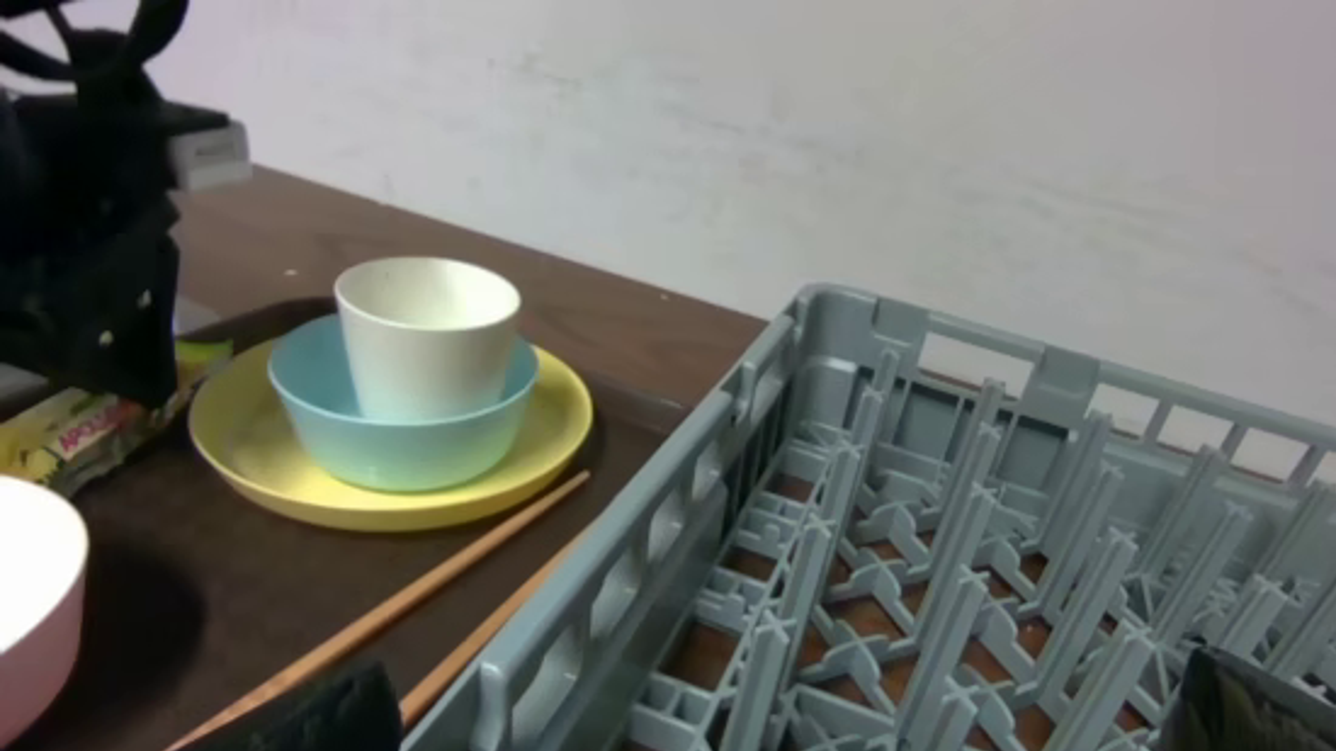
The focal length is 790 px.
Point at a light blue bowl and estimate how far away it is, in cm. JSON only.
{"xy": [392, 458], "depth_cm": 34.4}
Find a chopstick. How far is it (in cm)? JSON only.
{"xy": [380, 618], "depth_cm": 29.8}
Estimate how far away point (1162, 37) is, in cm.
47.6
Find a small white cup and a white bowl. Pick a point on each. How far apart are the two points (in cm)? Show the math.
Small white cup: at (428, 307), depth ~ 36.9 cm
White bowl: at (40, 521), depth ~ 26.3 cm
Difference across the image ~ 12.3 cm
Depth difference = 36.9 - 26.3 = 10.6 cm
Straight-line distance = sqrt(difference across the image**2 + depth difference**2) = sqrt(12.3**2 + 10.6**2) = 16.2 cm
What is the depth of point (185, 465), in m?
0.356
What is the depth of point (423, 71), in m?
0.637
